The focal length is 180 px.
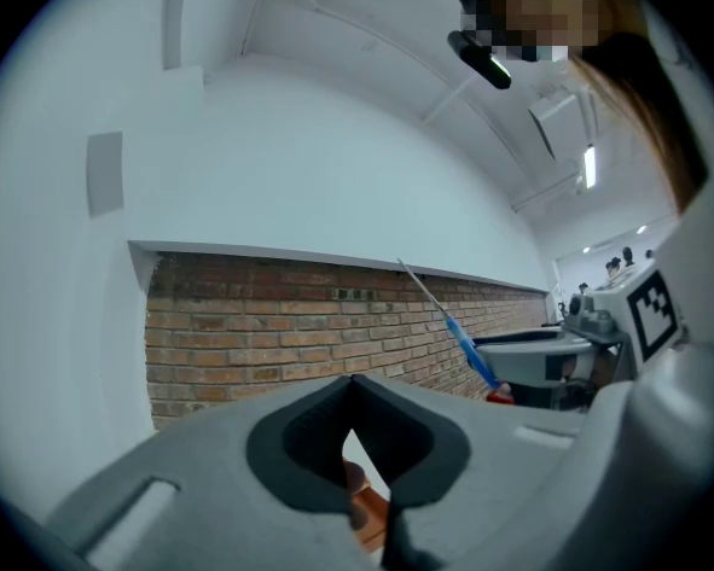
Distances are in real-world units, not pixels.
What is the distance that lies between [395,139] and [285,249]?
1.155 metres

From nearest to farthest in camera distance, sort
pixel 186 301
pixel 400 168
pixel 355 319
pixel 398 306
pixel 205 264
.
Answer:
pixel 186 301 → pixel 205 264 → pixel 355 319 → pixel 398 306 → pixel 400 168

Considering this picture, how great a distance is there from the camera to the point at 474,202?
1488 mm

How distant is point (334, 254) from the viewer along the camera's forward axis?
24.18 inches

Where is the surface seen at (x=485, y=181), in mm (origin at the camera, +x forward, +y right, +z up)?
(2038, 1772, 1445)

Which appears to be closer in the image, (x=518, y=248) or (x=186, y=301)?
(x=186, y=301)

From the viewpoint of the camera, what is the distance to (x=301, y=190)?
1.991 feet

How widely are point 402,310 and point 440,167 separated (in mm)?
1277

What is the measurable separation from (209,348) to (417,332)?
908mm

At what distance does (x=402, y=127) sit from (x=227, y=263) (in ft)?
5.277

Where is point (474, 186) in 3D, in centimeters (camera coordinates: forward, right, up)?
(165.4, 127.3, 108.1)

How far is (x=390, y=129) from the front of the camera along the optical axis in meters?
1.080

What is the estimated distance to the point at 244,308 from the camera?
1.851 feet

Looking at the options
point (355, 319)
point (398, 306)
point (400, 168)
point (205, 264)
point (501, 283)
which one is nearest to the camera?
point (205, 264)

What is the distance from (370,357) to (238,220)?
71.0 centimetres

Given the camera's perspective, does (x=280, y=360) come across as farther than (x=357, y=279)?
No

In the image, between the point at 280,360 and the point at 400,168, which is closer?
the point at 280,360

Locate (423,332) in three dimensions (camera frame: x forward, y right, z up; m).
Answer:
(0.934, 0.359, -0.253)

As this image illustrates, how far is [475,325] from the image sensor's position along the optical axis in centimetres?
124.0

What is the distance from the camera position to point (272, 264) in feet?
2.115

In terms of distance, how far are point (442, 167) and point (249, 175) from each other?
1508mm

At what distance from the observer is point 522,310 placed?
2.052 meters

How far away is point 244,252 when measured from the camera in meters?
0.522
